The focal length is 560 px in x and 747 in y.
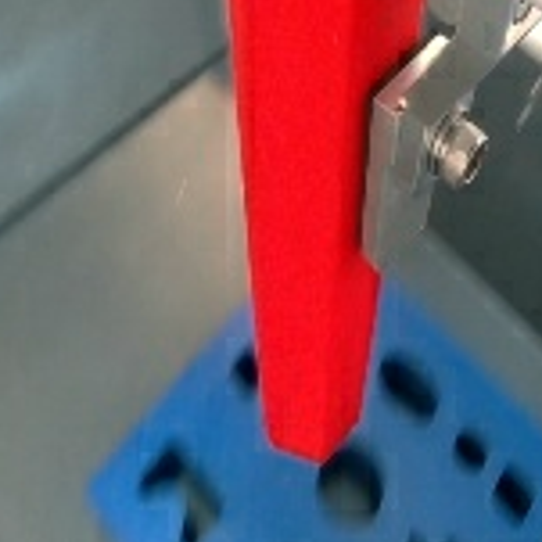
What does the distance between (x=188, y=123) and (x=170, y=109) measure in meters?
0.024

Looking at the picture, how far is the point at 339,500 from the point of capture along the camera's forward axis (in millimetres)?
387

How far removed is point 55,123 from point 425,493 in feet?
1.301

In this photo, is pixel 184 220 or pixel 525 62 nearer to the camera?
pixel 525 62

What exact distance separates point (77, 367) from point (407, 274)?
0.903 ft

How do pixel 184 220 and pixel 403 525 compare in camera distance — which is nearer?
pixel 403 525

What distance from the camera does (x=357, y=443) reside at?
0.372m

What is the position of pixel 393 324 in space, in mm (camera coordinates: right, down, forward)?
(88, 29, 398)

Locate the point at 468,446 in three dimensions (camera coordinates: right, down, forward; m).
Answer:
(0.133, 0.089, 0.369)

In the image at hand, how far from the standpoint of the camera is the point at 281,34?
10.2 centimetres

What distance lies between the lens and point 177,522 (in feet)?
1.126

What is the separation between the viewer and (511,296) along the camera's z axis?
454mm

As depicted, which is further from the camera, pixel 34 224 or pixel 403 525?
pixel 34 224

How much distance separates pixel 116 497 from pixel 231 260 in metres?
0.186

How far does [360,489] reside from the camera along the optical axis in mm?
389

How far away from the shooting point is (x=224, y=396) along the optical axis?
14.88 inches

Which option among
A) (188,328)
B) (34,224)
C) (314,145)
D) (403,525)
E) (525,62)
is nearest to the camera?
(314,145)

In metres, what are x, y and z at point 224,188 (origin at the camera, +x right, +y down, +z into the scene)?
(-0.042, -0.057, 0.518)

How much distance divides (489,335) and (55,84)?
1.364ft

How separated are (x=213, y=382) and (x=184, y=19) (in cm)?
31.7

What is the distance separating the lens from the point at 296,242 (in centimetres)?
13.6

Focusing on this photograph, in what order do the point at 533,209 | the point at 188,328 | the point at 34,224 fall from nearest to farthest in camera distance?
the point at 533,209 < the point at 188,328 < the point at 34,224

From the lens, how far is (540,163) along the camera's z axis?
398mm
